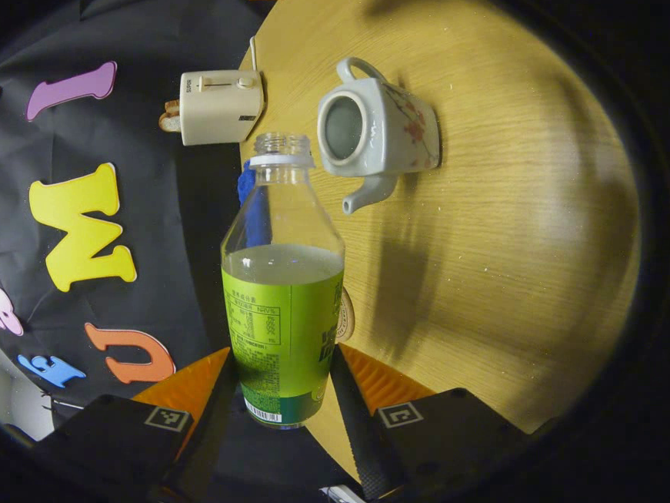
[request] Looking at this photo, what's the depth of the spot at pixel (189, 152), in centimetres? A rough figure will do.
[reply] 49 centimetres.
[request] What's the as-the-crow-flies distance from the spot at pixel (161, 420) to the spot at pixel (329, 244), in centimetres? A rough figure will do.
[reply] 10 centimetres.
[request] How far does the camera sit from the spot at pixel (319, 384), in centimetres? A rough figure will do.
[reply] 12 centimetres.
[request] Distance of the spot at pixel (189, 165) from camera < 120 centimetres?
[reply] Yep.
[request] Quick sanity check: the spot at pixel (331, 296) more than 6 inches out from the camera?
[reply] Nope.
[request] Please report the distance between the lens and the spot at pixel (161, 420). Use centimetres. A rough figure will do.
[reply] 5 centimetres.
